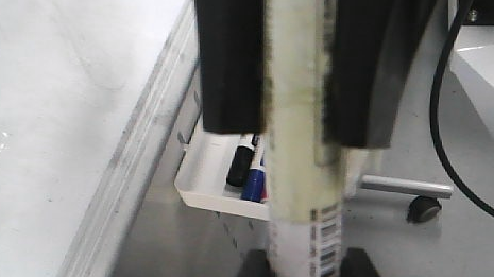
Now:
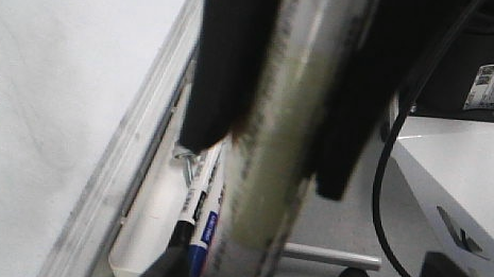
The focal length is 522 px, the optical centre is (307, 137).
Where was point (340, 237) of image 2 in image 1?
[410, 167]
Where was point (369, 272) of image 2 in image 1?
[440, 200]
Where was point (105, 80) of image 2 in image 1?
[147, 2]
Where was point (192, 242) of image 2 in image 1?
[252, 166]
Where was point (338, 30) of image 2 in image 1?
moved
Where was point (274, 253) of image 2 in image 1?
moved
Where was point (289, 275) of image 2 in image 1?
[359, 204]
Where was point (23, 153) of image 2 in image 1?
[73, 75]
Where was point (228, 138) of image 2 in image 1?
moved
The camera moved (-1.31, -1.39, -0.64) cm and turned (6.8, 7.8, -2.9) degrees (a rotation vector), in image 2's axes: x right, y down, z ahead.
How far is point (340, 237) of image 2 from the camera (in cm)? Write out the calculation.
Match in image 1: (410, 167)
Lens distortion: small
Corrected for the turn = (410, 167) rotated by (-6.8, -7.8, 2.9) degrees = (335, 232)
Disparity in x = 335 - 340 = -5 px, too small to triangulate
Depth ≈ 125.7 cm
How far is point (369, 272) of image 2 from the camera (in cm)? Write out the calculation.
Match in image 1: (440, 200)
Lens distortion: small
Corrected for the turn = (440, 200) rotated by (-6.8, -7.8, 2.9) degrees = (364, 267)
Disparity in x = 364 - 369 = -5 px, too small to triangulate
Depth ≈ 119.2 cm
